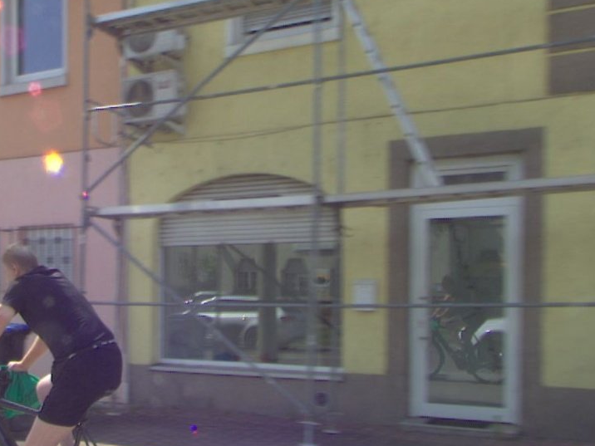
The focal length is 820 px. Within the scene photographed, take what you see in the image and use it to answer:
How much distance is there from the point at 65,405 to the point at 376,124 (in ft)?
17.9

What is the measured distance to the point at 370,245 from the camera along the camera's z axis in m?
8.95

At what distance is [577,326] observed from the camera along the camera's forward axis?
8.19 metres

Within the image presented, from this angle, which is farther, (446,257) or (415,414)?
(446,257)

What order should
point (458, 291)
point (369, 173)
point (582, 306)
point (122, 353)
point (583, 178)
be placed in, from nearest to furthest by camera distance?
1. point (122, 353)
2. point (582, 306)
3. point (583, 178)
4. point (369, 173)
5. point (458, 291)

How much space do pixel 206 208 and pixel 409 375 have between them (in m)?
2.68

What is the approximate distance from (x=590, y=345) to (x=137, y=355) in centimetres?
553

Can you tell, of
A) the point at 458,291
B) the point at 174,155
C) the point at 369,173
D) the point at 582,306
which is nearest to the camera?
the point at 582,306

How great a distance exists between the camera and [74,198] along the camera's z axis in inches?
409

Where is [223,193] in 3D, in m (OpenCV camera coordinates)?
(-0.88, -0.33, 9.79)

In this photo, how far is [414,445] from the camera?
7.86 meters

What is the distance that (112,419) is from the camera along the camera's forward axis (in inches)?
149

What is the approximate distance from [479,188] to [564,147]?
0.86 m

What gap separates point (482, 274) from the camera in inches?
505

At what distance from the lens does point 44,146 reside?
35.0ft

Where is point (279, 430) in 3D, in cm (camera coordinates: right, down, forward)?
(-18, 205, 838)

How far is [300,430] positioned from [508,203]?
9.74 feet

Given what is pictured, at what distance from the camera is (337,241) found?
9258 mm

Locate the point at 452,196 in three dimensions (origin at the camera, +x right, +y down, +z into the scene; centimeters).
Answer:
(129, -20, 751)

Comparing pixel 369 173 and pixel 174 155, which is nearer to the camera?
pixel 369 173

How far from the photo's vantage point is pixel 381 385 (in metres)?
8.78

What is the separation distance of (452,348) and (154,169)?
5582 mm

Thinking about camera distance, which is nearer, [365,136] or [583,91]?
[583,91]
